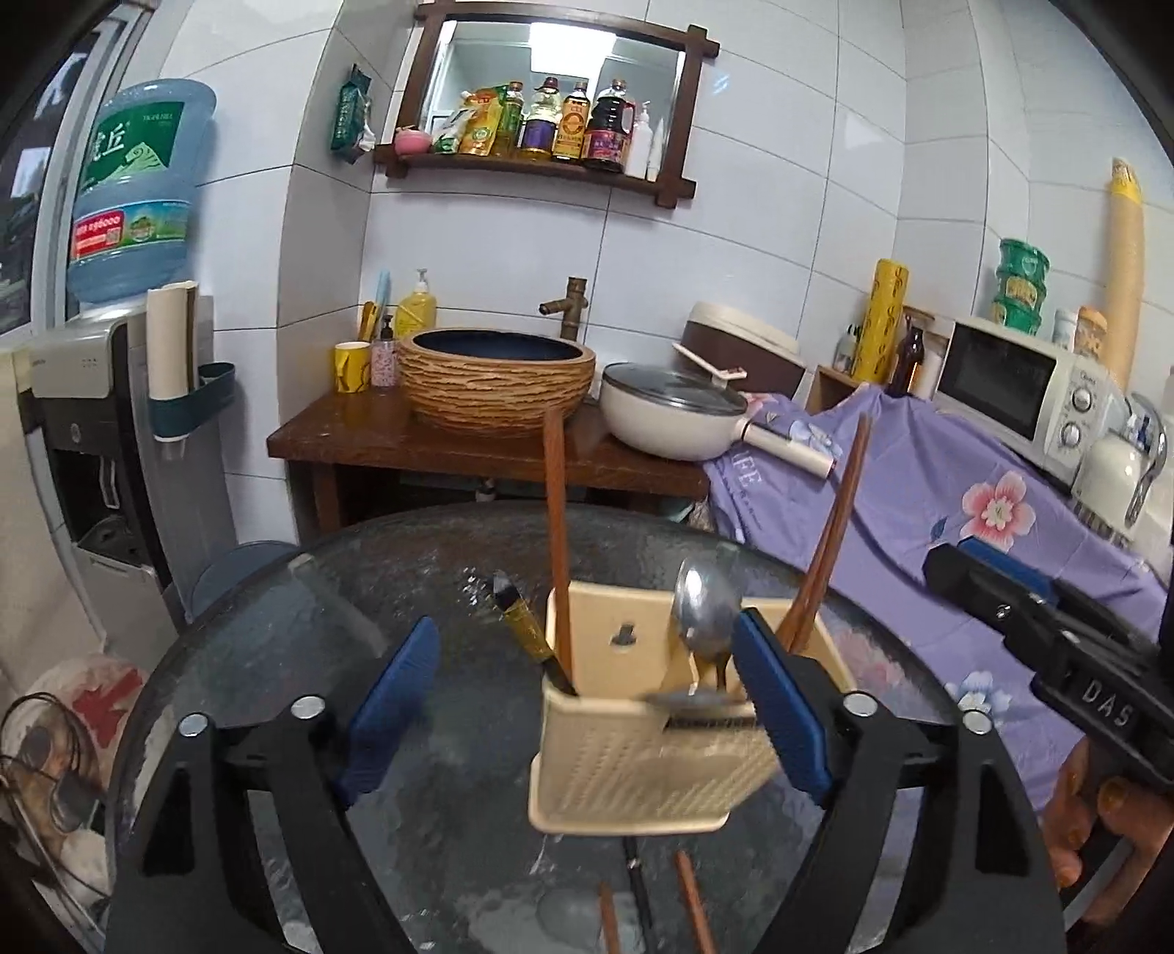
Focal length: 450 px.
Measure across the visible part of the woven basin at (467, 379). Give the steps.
True size ≈ 33.8 cm
Opposite edges: (400, 380), (591, 380)
Size in the image = 591 - 400 = 191 px
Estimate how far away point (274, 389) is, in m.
0.656
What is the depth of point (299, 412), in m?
0.754
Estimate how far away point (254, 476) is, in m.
0.723
